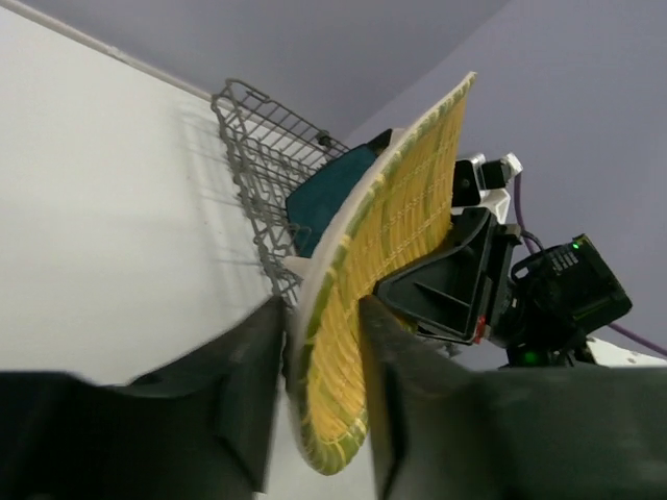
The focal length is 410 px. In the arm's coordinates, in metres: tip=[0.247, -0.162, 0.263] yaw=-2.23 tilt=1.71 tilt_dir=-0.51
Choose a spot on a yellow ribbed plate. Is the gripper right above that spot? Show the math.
Yellow ribbed plate: at (411, 207)
Going straight down, the gripper lands at: (35, 493)
Offset right in the image ≈ 0.054 m
Offset up in the image ≈ 0.102 m
Image right, in the arm's axes = (cos(yaw), sin(yaw)) = (cos(-2.23), sin(-2.23)) = (-0.612, -0.790)
Image up, in the arm's axes = (-sin(yaw), cos(yaw)) = (0.790, -0.612)
Move = offset right × image right + offset up × image up = 0.054 × (-0.612, -0.790) + 0.102 × (0.790, -0.612) = (0.048, -0.105) m
Goal = tip + move = (0.247, -0.162) + (0.048, -0.105) = (0.295, -0.267) m
Length of the move = √(0.048² + (-0.105)²) = 0.115 m
Lined up (within 0.02 m)? 0.115 ≥ 0.02, so no
